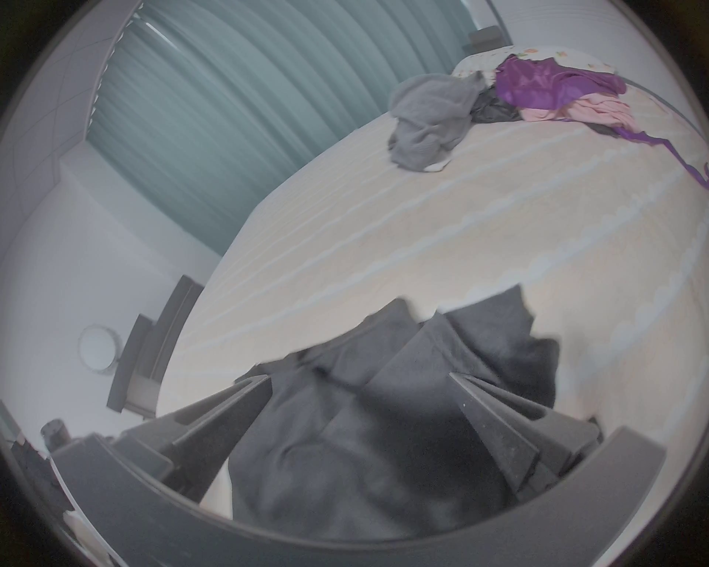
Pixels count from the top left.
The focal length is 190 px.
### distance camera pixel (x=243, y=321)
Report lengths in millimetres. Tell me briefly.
Pixel (x=243, y=321) appears at a camera distance of 327 millimetres.

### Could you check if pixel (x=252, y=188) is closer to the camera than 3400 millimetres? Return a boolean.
true

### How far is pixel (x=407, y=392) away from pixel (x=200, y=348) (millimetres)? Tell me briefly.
From pixel (x=407, y=392) to pixel (x=200, y=348) it is 547 millimetres.

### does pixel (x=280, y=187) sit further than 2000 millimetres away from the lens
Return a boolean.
false

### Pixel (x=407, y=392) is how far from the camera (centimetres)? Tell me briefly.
From the lens, pixel (x=407, y=392) is about 10.7 centimetres away.

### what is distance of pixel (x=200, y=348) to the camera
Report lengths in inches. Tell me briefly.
The distance between the lens and pixel (x=200, y=348) is 16.2 inches.

